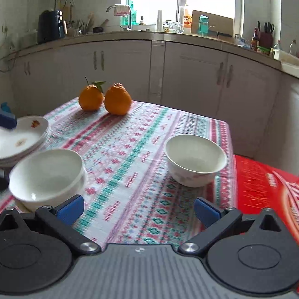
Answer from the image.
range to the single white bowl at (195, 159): 33 centimetres
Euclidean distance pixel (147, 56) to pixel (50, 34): 90 centimetres
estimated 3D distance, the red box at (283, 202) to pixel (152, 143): 33 centimetres
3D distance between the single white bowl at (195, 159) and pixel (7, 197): 37 centimetres
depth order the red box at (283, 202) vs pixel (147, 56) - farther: pixel (147, 56)
